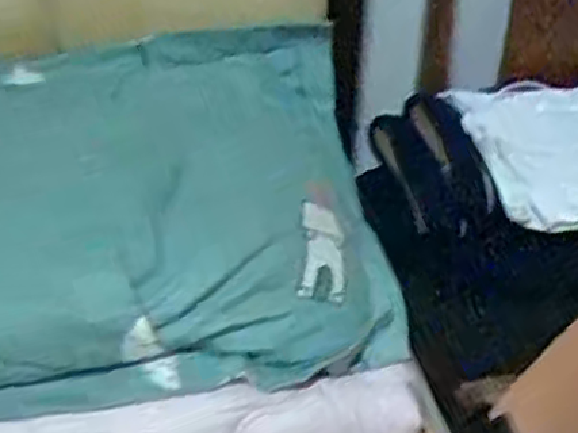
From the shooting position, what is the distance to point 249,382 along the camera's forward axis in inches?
27.86

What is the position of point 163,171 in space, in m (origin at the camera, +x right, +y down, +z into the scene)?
(-0.137, -0.050, 0.972)

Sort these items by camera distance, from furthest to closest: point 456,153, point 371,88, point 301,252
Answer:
point 371,88 → point 456,153 → point 301,252

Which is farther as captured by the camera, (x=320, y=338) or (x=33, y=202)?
(x=33, y=202)

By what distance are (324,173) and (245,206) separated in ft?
0.494

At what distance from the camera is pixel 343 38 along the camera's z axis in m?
1.151

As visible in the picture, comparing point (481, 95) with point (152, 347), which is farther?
point (481, 95)

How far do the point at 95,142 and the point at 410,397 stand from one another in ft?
1.286

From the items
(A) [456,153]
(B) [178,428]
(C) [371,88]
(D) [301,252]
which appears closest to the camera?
(B) [178,428]

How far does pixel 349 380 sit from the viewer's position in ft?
2.412

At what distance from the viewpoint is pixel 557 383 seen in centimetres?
45.4

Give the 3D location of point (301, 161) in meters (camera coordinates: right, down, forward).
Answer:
(0.017, -0.073, 1.167)

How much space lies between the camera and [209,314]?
0.704m

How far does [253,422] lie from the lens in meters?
0.705

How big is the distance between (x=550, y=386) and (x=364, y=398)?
294mm

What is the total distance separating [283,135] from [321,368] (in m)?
0.444

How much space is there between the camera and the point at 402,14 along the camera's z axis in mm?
1312

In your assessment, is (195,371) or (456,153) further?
(456,153)

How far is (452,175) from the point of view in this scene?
0.948 meters

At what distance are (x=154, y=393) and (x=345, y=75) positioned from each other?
0.611 metres

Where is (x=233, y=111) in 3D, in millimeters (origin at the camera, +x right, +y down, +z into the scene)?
(-63, -120, 1008)

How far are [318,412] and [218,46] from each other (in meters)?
0.463

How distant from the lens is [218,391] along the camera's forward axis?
0.696m
